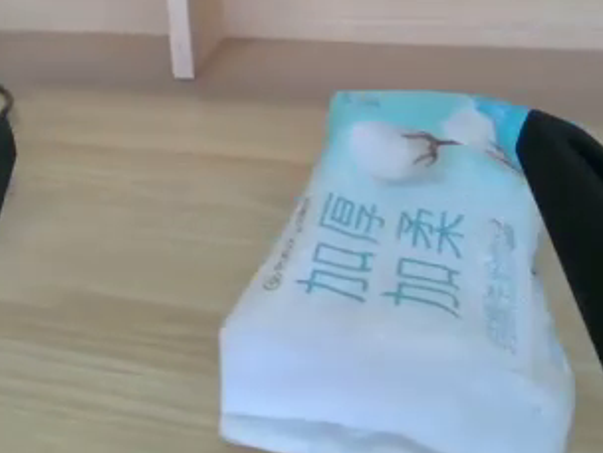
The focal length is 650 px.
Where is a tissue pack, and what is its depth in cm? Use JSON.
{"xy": [395, 368], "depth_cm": 19.5}
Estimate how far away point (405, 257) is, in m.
0.228
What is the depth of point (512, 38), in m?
0.520
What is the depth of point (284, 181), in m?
0.387
